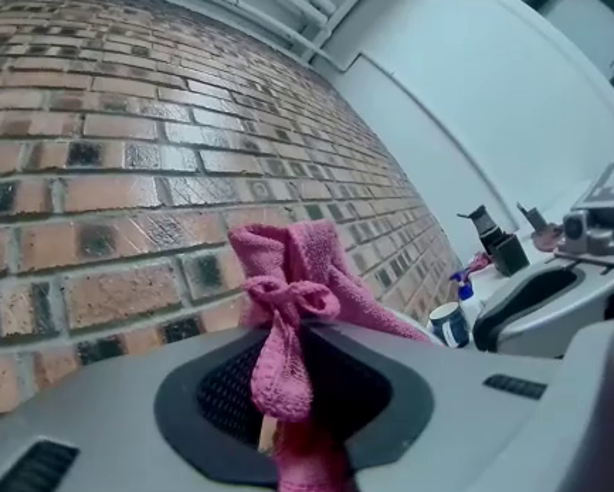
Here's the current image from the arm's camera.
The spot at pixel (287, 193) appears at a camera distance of 15.8 in.
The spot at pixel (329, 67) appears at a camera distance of 58.0 in.
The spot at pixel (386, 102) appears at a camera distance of 51.0 in.
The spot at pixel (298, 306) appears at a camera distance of 4.2 in.
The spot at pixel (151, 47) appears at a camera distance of 12.2 in.
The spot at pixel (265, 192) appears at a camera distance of 14.2 in.
